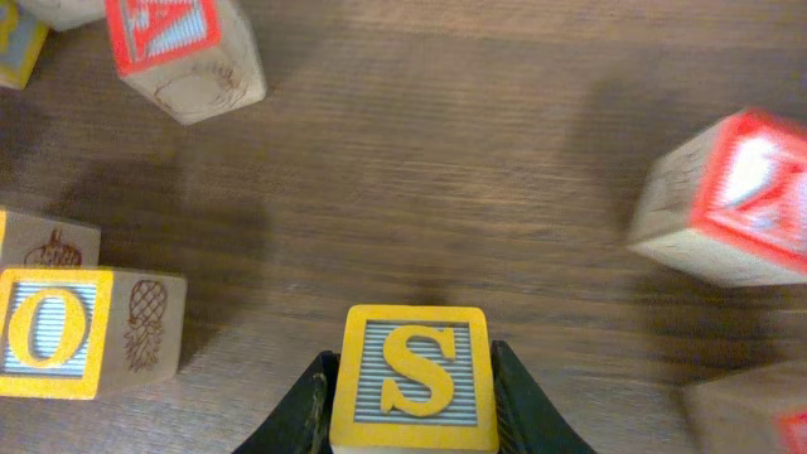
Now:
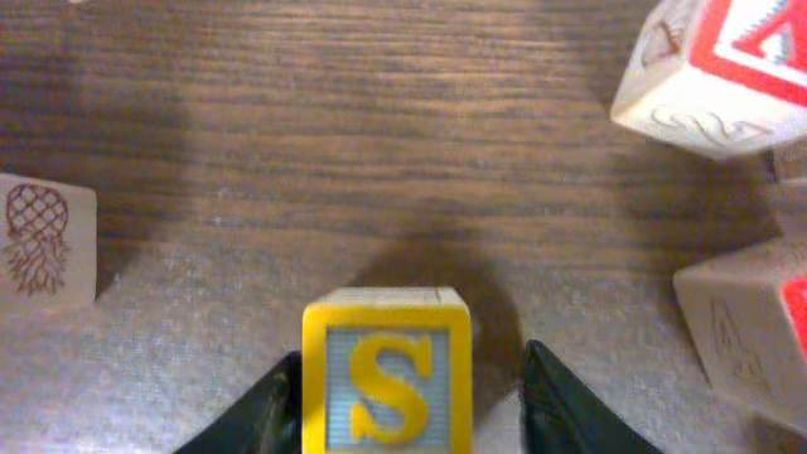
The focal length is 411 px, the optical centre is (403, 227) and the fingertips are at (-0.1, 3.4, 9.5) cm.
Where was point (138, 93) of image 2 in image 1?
[229, 199]
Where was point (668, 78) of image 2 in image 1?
[674, 231]
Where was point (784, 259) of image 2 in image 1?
[781, 391]
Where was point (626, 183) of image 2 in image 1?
[642, 302]
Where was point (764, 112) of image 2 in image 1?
[755, 266]
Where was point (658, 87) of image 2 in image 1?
[666, 234]
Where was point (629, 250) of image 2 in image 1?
[644, 362]
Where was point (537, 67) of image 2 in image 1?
[564, 198]
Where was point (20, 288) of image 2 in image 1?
[131, 366]
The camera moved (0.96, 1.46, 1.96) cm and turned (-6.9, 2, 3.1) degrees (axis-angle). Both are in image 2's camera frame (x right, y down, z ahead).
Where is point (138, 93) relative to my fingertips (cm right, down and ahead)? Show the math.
Match in image 1: (229, 199)
Lens distortion: small
With the camera's turn undone = (229, 199) rotated by (6.9, -2, -3.1) degrees = (206, 158)
Disparity in x = 206 - 138 = 68 px
Pixels from centre = 206 - 403 = -197 px
Depth = (focal length * move right - pixels from centre * move ahead) / disparity = (411 * 0.96 - (-197) * 1.96) / 68 = (394.56 - (-386.12)) / 68 = 780.68 / 68 = 11.5 cm
Right of the camera = (x - centre x) * depth / focal length = (138 - 403) * 11.5 / 411 = -7.4 cm
Down from the camera = (y - centre y) * depth / focal length = (93 - 227) * 11.5 / 411 = -3.7 cm
Offset = (right, down, depth) - fingertips = (-7.4, -3.7, 11.5) - (-0.1, 3.4, 9.5) = (-7.3, -7.1, 2.0) cm
Between the fingers? no
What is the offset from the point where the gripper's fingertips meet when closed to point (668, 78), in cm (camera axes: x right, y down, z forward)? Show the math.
Match in image 1: (674, 231)
Lens distortion: small
With the camera's turn undone = (674, 231) rotated by (6.9, -2, -3.1) degrees = (654, 168)
Disparity in y = 168 - 78 = 90 px
Pixels from centre = 168 - 227 = -59 px
Depth = (focal length * move down - pixels from centre * move ahead) / disparity = (411 * 1.46 - (-59) * 1.96) / 90 = (600.06 - (-115.64)) / 90 = 715.7 / 90 = 8.0 cm
Right of the camera = (x - centre x) * depth / focal length = (668 - 403) * 8.0 / 411 = 5.2 cm
Down from the camera = (y - centre y) * depth / focal length = (78 - 227) * 8.0 / 411 = -2.9 cm
Offset = (right, down, depth) - fingertips = (5.2, -2.9, 8.0) - (-0.1, 3.4, 9.5) = (5.3, -6.3, -1.5) cm
Between the fingers? no
